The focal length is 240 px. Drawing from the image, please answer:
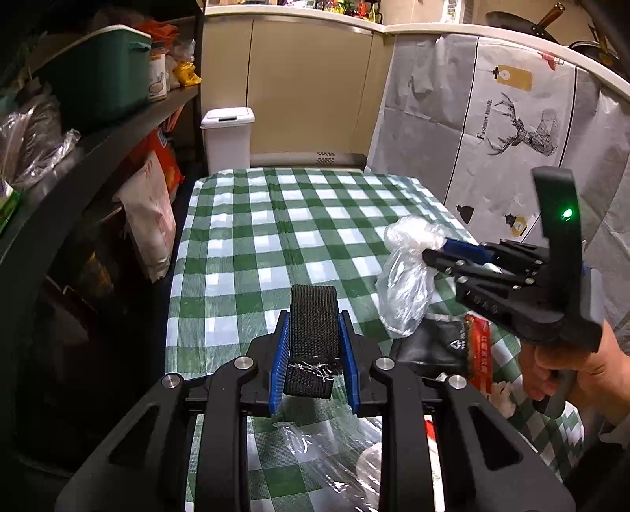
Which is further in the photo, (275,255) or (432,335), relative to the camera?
(275,255)

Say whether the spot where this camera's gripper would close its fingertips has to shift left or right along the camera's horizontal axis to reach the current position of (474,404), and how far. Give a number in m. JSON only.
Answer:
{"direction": "right", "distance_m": 0.049}

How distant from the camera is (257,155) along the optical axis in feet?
3.534

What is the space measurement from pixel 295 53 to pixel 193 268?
1.022 meters

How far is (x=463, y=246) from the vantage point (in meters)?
0.206

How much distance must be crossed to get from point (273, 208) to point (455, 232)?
1.049 ft

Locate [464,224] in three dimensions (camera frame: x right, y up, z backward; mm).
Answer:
(463, 100, -648)

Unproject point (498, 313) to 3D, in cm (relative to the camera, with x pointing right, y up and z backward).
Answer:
(11.6, -3.6, -11.9)

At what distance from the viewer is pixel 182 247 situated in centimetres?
27.6

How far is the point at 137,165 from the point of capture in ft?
1.281

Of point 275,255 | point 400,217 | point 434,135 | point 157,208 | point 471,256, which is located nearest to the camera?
point 471,256

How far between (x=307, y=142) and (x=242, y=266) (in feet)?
3.353

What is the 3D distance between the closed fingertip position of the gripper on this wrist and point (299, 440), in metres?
0.109

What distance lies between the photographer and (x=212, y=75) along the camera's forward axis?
72.2 cm

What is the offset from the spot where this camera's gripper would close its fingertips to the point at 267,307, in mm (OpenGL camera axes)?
(-49, -16, -106)

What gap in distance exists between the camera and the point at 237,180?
0.412 meters

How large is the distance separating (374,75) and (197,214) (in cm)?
109.5

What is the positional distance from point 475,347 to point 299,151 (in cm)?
115.7

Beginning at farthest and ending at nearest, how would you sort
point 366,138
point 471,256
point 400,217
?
point 366,138 → point 400,217 → point 471,256

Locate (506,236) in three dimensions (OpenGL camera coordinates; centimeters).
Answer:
(52.1, 5.5, -50.8)

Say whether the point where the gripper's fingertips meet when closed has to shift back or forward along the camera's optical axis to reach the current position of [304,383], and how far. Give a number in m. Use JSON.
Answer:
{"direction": "back", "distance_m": 0.023}

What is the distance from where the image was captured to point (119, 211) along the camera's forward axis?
314 mm

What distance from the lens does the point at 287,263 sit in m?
0.283

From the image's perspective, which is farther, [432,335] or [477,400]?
[432,335]

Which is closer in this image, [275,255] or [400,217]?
[275,255]

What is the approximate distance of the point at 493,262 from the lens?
0.189 meters

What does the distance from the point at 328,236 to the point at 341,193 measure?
0.129 meters
